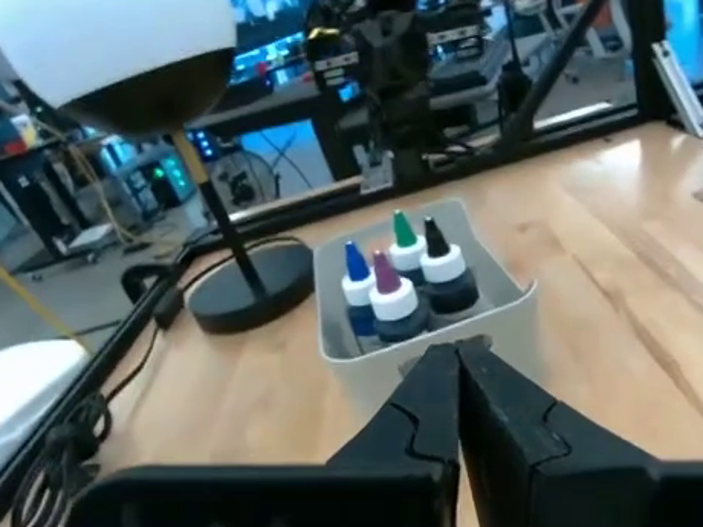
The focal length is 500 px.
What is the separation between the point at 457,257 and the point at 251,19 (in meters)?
1.229

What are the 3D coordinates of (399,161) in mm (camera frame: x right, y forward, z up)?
(73, 730, 151)

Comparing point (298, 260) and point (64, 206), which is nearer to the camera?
point (298, 260)

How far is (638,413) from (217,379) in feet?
1.153

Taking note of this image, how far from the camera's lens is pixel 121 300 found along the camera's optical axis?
9.923 feet

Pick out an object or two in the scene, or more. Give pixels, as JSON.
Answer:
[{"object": "bottles", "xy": [401, 278]}]

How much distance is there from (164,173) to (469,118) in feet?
11.737

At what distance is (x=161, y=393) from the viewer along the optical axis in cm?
48.3

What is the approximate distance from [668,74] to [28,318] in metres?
3.643

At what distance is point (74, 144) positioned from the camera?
3737 millimetres

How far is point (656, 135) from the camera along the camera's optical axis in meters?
0.624

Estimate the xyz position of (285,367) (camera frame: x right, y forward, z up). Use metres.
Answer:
(-0.058, 0.450, -0.093)

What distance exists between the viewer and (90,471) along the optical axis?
393 mm

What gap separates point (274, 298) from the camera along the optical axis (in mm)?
530

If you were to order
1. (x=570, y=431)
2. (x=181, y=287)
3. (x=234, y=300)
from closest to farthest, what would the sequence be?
(x=570, y=431), (x=234, y=300), (x=181, y=287)

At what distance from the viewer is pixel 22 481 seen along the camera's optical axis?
0.388 meters

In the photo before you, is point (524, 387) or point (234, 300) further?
point (234, 300)

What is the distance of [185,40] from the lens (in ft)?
1.423
